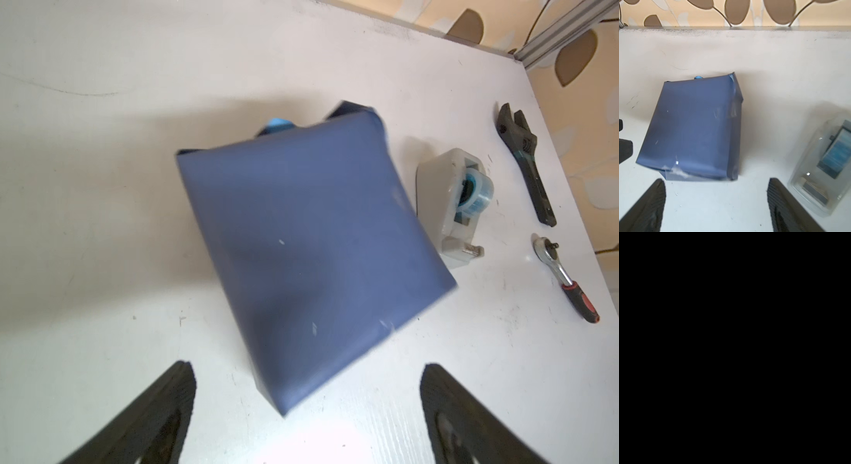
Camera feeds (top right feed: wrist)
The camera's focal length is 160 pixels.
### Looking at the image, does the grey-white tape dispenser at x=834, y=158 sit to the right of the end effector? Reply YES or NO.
YES

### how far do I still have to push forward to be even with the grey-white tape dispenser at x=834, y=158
6.7 centimeters

